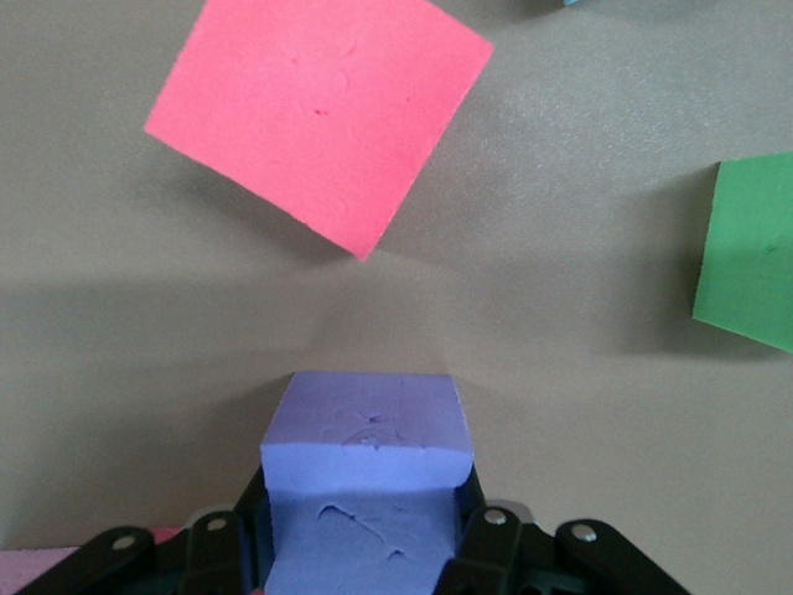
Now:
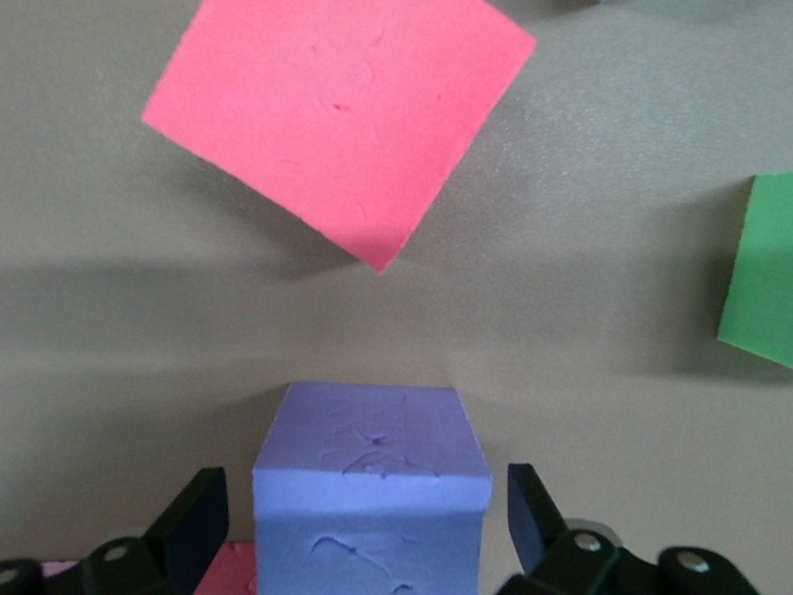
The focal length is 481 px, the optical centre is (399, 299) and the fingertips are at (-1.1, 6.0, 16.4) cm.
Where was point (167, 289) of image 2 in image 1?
[173, 287]
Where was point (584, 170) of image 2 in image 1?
[557, 162]
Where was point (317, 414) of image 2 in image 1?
[320, 398]
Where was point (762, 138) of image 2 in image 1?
[725, 126]
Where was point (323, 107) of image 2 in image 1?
[305, 112]
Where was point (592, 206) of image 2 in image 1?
[567, 196]
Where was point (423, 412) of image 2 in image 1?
[418, 395]
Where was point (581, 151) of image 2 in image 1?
[554, 145]
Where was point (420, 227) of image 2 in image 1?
[404, 220]
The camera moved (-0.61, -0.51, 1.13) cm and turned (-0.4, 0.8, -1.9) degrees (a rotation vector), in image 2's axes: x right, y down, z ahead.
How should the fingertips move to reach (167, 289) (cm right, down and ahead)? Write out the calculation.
Match in image 1: (173, 287)
Lens distortion: small
Corrected for the turn = (173, 287) rotated by (0.4, -0.8, 1.9) degrees = (165, 276)
Parallax in y = 276 - 289 = -13 px
Pixels from centre = 276 - 299 = -23 px
Depth = (focal length · move down - pixels from centre · move ahead) / parallax = (481 · (-0.51) - (-23) · 1.13) / (-13) = (-245.31 - (-25.99)) / (-13) = -219.32 / (-13) = 16.9 cm
Right of the camera = (x - centre x) · depth / focal length = (167 - 399) · 16.9 / 481 = -8.2 cm
Down from the camera = (y - centre y) · depth / focal length = (289 - 299) · 16.9 / 481 = -0.4 cm
From the fingertips = (right, down, depth) - fingertips = (-8.2, -0.4, 16.9) - (-1.1, 6.0, 16.4) = (-7.1, -6.4, 0.5) cm
Between the fingers? no
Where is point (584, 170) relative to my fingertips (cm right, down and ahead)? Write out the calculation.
Match in image 1: (557, 162)
Lens distortion: small
Corrected for the turn = (557, 162) rotated by (0.4, -0.8, 1.9) degrees = (554, 164)
Parallax in x = 554 - 584 = -30 px
Pixels from centre = 554 - 399 = 155 px
Depth = (focal length · move right - pixels from centre · move ahead) / parallax = (481 · (-0.61) - 155 · 1.13) / (-30) = (-293.41 - 175.15) / (-30) = -468.56 / (-30) = 15.6 cm
Right of the camera = (x - centre x) · depth / focal length = (584 - 399) · 15.6 / 481 = 6.0 cm
Down from the camera = (y - centre y) · depth / focal length = (170 - 299) · 15.6 / 481 = -4.2 cm
From the fingertips = (right, down, depth) - fingertips = (6.0, -4.2, 15.6) - (-1.1, 6.0, 16.4) = (7.1, -10.2, -0.8) cm
Between the fingers? no
